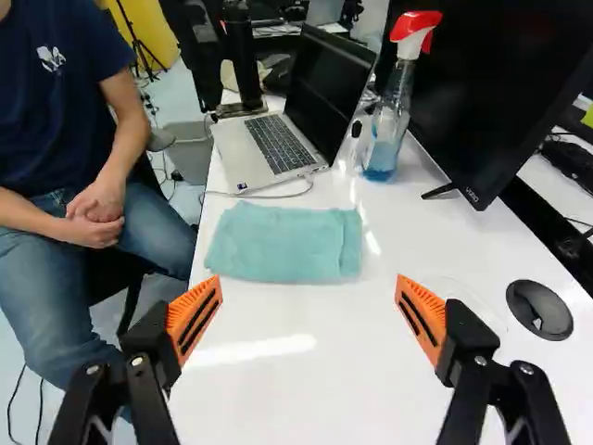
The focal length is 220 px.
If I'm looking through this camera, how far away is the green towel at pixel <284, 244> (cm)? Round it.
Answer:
36 cm.
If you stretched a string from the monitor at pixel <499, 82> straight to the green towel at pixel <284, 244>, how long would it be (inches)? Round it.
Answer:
15 in.
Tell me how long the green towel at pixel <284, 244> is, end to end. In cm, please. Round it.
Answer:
24 cm.
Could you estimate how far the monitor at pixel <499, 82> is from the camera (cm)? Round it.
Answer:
30 cm.
